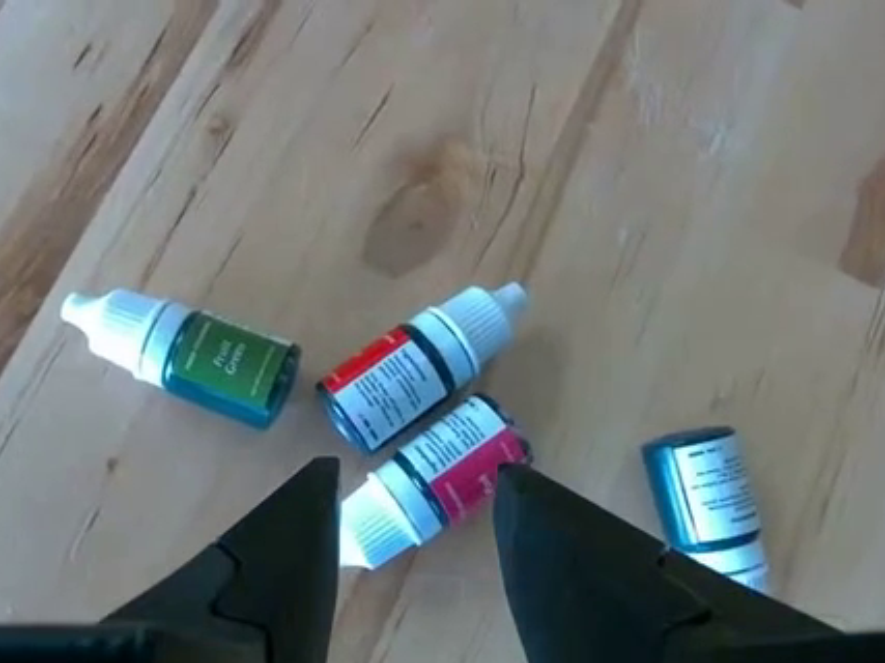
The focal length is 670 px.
**Suppose the picture is mirrored top-to-bottom. Is the red bottle at pixel column 415, row 371 then to the left or right of the blue bottle at pixel column 705, row 498?**
left

**Suppose you stand behind the camera facing the same way. Which shoulder, left or right, is the green bottle at pixel column 189, row 357 farther from?**
right

**Hauling the green bottle at pixel column 189, row 357 over to the blue bottle at pixel column 705, row 498, which side of the green bottle at pixel column 189, row 357 is the leading side, left or right?**
right

